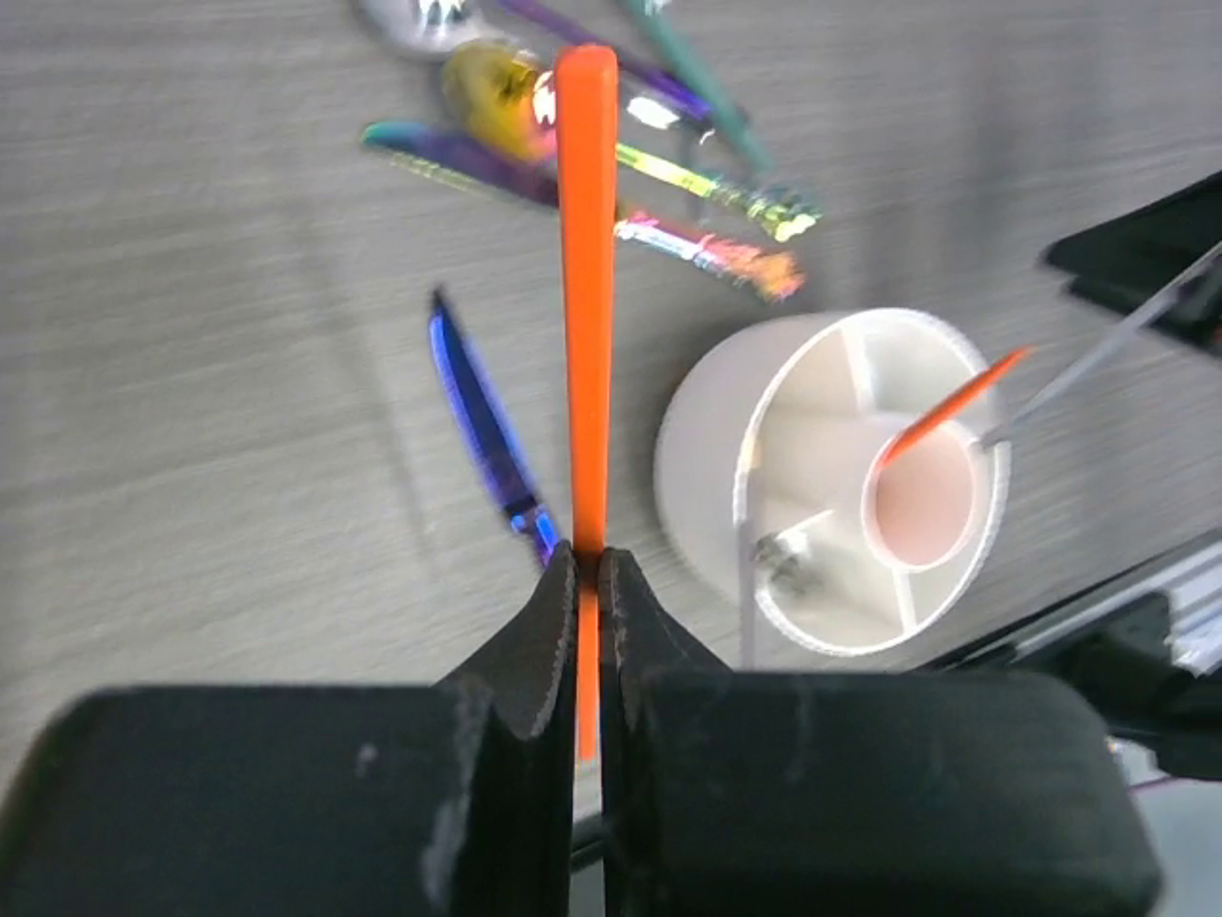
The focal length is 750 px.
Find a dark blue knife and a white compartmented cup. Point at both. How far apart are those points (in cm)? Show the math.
Dark blue knife: at (472, 402), depth ≈ 33.7 cm
White compartmented cup: at (804, 400), depth ≈ 34.1 cm
Difference in the image plane ≈ 15.0 cm
Depth difference = 34.1 - 33.7 = 0.4 cm
Straight-line distance = √(difference in the image plane² + depth difference²) = √(15.0² + 0.4²) = 15.0 cm
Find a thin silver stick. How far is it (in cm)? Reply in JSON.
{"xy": [1152, 310], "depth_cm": 33.4}
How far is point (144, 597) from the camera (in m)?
0.296
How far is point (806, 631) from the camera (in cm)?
33.5
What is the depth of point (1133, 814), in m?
0.031
